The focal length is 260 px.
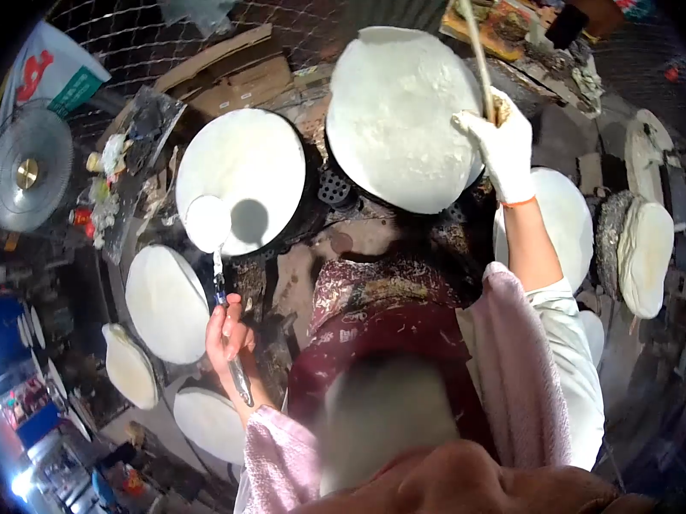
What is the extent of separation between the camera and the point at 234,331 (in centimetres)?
31.6

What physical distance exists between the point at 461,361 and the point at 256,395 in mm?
298

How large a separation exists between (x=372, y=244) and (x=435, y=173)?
3.243 feet

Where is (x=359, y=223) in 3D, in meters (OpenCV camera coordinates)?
(0.087, -0.176, 1.376)

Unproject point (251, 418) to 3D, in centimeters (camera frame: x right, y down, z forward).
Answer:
(-9.4, 15.9, 21.7)

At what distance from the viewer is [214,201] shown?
397mm

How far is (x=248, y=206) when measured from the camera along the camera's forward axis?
23.56 inches

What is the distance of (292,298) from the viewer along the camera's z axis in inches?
56.55

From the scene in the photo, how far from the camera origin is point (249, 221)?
607 mm

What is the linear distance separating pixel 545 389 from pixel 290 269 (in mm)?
1336

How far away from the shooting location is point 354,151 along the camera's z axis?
54.8cm

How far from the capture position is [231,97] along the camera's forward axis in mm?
1268

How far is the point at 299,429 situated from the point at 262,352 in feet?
3.10

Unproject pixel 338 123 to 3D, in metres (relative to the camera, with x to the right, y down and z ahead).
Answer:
(-0.013, -0.297, 0.536)

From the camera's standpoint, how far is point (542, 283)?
293 millimetres

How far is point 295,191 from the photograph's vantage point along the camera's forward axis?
60.2cm

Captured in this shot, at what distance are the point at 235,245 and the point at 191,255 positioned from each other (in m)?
0.14

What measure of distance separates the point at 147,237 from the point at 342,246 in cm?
105.4
